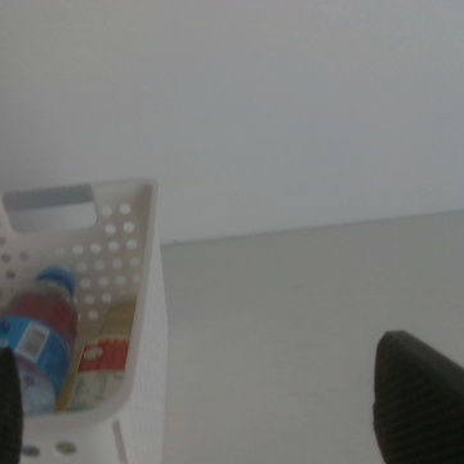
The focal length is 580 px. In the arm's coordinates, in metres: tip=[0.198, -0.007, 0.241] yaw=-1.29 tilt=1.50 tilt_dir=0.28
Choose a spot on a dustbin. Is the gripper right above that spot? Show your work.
Dustbin: pixel (146, 258)
Spot straight below the gripper: below the image
Gap right in the image ≈ -0.036 m
Gap up in the image ≈ 0.233 m
Image right, in the arm's axes = (cos(yaw), sin(yaw)) = (cos(-1.29), sin(-1.29)) = (0.277, -0.961)
Image up, in the arm's axes = (-sin(yaw), cos(yaw)) = (0.961, 0.277)
Move = gap right × image right + gap up × image up = -0.036 × (0.277, -0.961) + 0.233 × (0.961, 0.277) = (0.214, 0.099) m
Goal = tip + move = (0.198, -0.007) + (0.214, 0.099) = (0.412, 0.092) m
Length of the move = √(0.214² + 0.099²) = 0.236 m
Lined up (within 0.02 m)? 0.236 ≥ 0.02, so no
